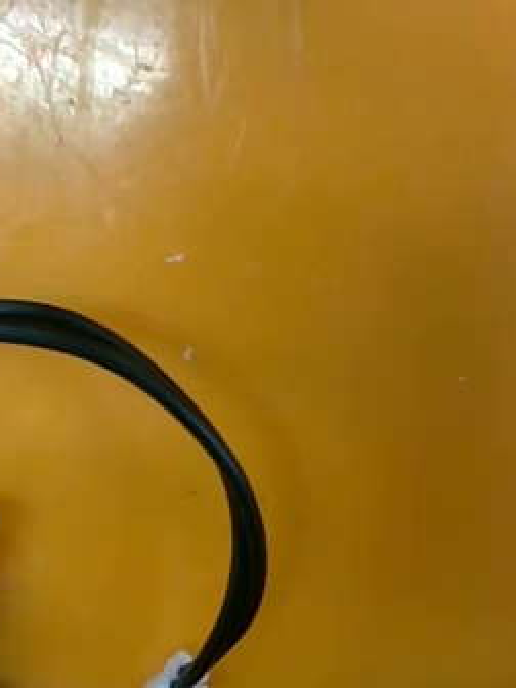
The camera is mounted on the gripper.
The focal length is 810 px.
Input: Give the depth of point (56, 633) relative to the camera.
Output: I'd estimate 8.8 cm.
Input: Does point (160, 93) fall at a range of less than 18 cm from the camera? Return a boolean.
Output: True
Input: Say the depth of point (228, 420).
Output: Roughly 8.3 cm from the viewpoint.
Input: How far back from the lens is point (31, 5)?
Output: Depth: 7.2 cm.
